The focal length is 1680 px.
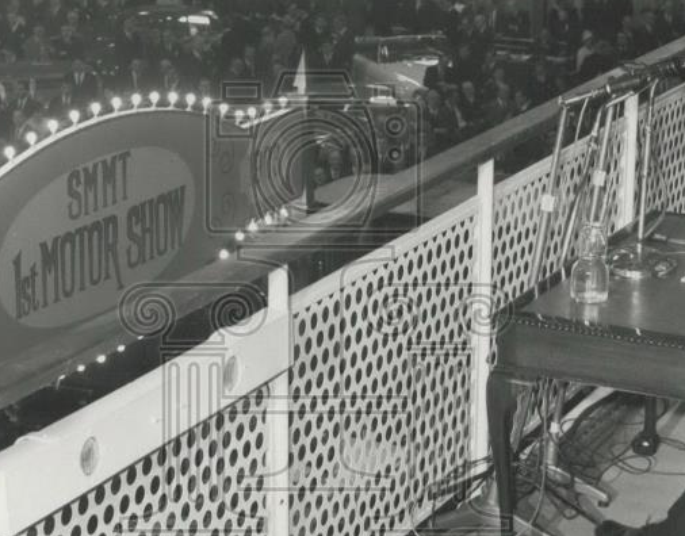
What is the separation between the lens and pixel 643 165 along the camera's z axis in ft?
17.2

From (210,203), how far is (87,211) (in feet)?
3.71

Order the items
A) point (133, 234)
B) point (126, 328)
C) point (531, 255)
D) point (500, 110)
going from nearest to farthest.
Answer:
point (126, 328)
point (531, 255)
point (133, 234)
point (500, 110)

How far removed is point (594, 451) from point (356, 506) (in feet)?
3.36

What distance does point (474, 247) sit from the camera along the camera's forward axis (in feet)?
15.3

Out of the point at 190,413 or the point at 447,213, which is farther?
the point at 447,213

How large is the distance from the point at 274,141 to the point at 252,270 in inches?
223

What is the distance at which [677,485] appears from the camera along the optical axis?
4.87 metres

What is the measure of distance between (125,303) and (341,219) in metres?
0.72

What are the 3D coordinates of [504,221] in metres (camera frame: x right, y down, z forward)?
(0.46, -0.13, 4.81)

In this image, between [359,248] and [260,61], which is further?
[260,61]

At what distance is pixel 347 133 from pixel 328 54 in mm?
6182

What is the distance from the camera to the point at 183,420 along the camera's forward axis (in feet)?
11.5

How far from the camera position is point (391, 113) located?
48.0ft

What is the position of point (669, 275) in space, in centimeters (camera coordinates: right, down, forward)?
(87, 2, 446)

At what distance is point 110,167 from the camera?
7.85 meters

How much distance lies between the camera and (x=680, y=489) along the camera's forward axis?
4849 millimetres

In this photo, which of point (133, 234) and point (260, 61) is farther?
point (260, 61)

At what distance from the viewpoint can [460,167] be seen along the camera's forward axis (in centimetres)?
438

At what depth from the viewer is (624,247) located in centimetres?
463

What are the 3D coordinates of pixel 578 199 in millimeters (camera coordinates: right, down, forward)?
(677, -196, 4809)

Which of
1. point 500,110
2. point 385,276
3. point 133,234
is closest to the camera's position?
point 385,276

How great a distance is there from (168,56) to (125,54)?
498 mm
